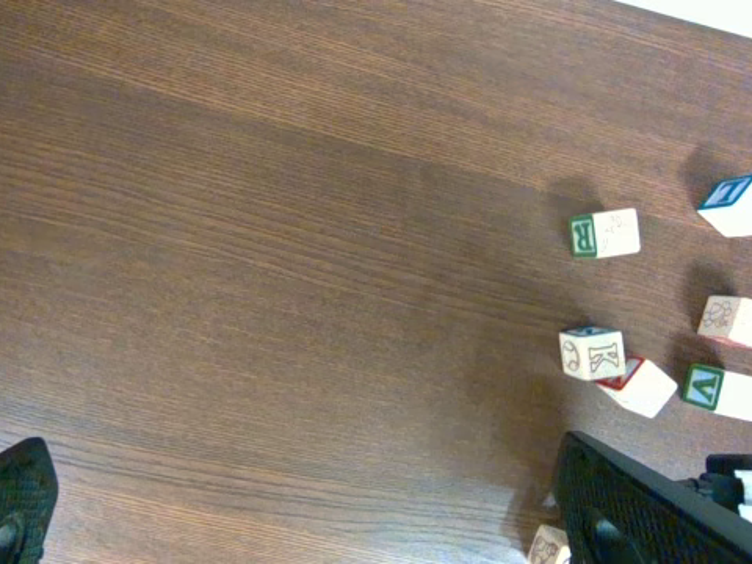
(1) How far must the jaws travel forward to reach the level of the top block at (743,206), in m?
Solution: 0.264 meters
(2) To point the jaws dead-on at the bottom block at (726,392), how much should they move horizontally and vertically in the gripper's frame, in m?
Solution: 0.291 meters to the right and 0.150 meters down
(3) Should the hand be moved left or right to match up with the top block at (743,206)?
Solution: right
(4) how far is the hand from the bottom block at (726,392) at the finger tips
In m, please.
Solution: 0.389 meters
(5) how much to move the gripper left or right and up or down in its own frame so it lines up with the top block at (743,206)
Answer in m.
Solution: 0.299 meters to the right and 0.032 meters down
